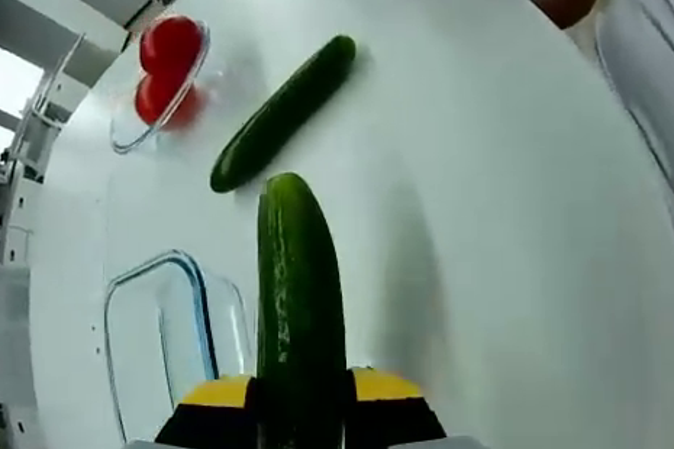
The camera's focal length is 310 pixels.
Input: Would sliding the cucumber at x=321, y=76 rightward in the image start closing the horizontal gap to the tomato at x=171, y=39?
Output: no
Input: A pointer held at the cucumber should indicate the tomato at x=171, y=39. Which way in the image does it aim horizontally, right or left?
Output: left
